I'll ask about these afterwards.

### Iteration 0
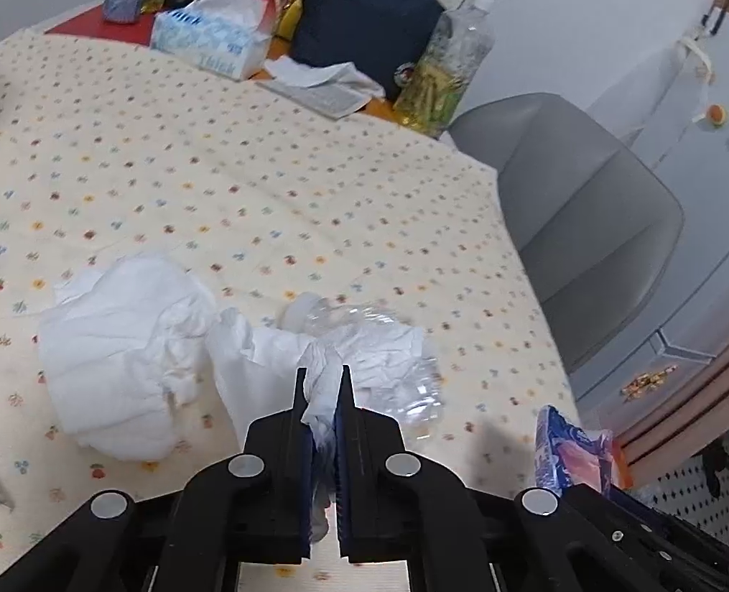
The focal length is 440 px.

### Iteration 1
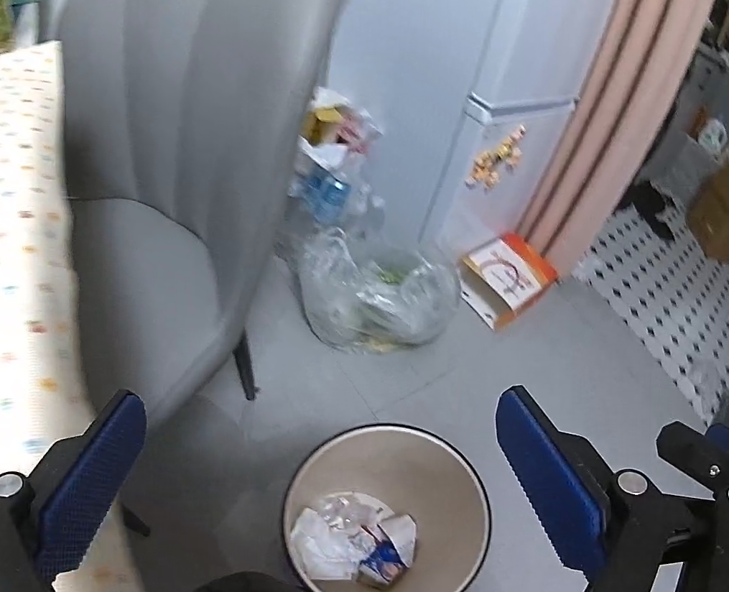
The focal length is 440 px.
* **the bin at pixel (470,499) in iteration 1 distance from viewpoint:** 49.9 cm
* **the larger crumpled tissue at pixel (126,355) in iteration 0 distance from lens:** 18.8 cm
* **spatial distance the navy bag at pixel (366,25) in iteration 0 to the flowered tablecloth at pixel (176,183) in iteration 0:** 43.9 cm
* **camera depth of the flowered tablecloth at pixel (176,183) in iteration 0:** 31.3 cm
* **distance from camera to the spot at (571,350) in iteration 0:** 62.6 cm
